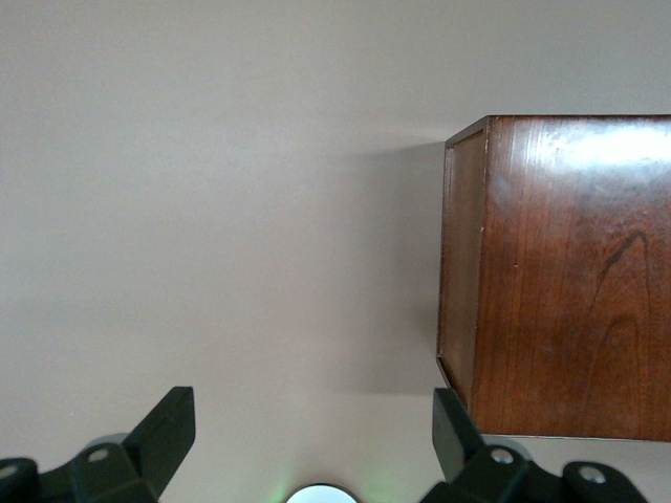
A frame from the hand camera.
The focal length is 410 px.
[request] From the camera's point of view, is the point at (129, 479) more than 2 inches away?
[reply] yes
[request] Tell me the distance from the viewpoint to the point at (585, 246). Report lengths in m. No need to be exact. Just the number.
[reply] 0.41
